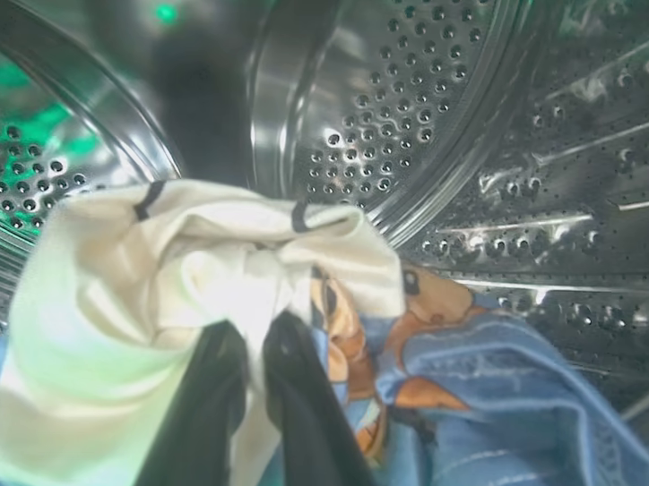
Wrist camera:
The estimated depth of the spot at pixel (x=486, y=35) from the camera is 341 mm.
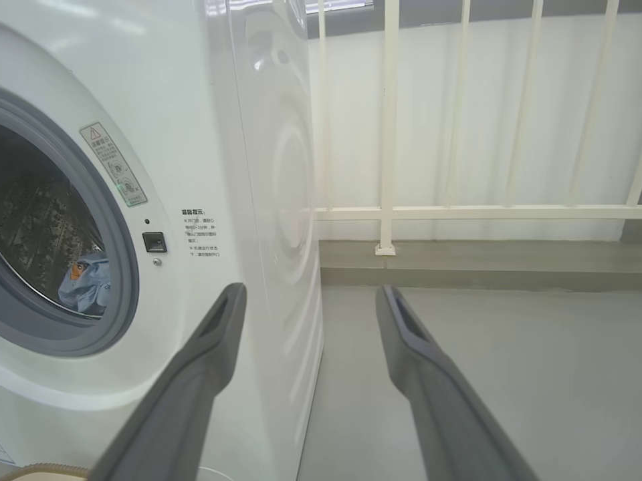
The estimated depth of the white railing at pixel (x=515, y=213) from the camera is 1178 mm.
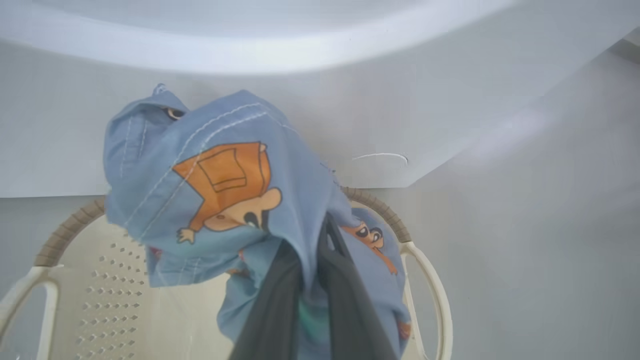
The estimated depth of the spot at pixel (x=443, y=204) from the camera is 466 mm.
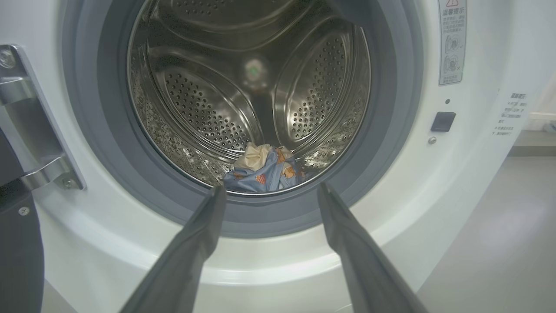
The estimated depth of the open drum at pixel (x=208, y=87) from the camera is 531 mm.
